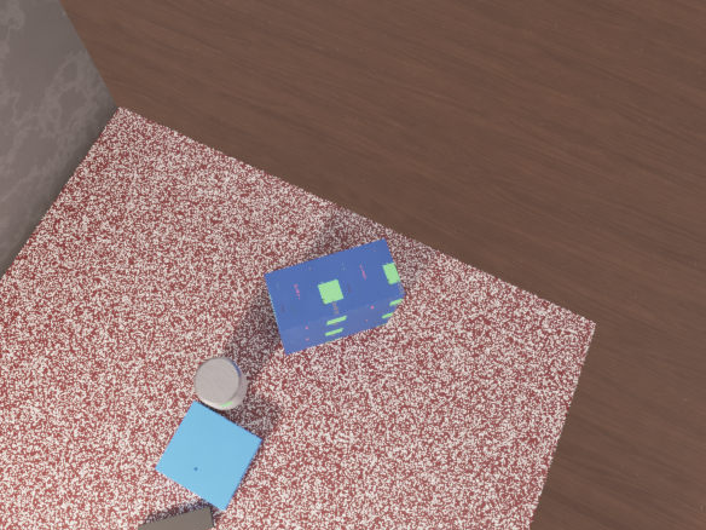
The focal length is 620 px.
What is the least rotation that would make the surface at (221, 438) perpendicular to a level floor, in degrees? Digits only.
90
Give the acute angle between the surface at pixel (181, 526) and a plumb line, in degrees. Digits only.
90
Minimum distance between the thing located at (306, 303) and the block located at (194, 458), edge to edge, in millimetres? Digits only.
138
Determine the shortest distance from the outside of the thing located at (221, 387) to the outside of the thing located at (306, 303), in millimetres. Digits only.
78
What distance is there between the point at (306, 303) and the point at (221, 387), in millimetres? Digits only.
206
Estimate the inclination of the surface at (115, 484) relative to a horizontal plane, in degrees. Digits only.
0
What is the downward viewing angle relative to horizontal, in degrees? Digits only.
74
